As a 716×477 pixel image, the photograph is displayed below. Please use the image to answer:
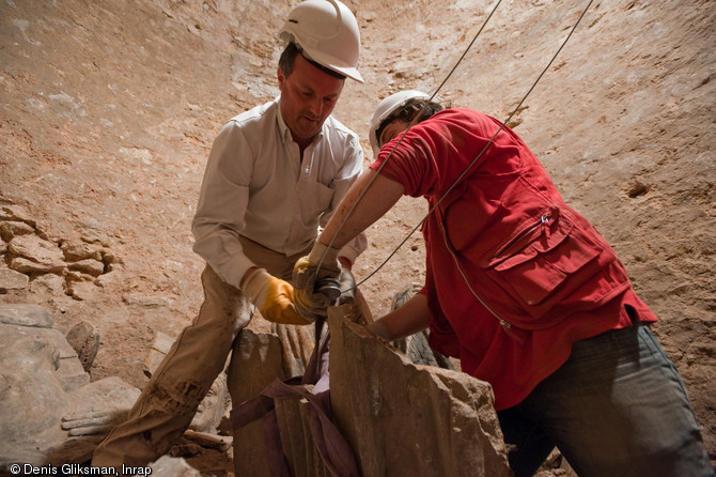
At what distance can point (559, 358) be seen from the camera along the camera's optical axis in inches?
41.3

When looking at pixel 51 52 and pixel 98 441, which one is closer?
pixel 98 441

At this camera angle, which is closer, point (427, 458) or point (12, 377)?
point (427, 458)

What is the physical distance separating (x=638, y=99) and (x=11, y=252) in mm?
4127

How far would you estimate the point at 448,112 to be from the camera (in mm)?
1224

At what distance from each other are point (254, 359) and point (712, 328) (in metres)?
1.99

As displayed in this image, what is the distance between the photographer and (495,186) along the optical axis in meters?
1.19

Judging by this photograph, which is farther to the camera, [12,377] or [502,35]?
[502,35]

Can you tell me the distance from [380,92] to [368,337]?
14.2 feet

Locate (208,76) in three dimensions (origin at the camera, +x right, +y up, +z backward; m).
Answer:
(-1.50, 1.62, -4.43)

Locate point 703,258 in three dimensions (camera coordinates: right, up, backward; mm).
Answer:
(1663, -95, -2125)

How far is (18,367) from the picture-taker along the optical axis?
72.5 inches

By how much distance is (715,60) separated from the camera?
2.63 metres

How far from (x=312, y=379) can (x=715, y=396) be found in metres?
1.66

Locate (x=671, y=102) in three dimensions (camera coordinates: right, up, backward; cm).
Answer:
(195, 85, -275)

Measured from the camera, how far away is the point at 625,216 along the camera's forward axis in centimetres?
257

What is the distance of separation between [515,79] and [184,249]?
11.0 ft

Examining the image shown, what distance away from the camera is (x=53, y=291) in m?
2.68

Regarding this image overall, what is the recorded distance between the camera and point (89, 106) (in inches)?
136

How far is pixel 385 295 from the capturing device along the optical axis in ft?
10.9

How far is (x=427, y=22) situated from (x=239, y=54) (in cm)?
230

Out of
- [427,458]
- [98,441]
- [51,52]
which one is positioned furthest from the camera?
[51,52]

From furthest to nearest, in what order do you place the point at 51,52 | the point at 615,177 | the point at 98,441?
the point at 51,52
the point at 615,177
the point at 98,441
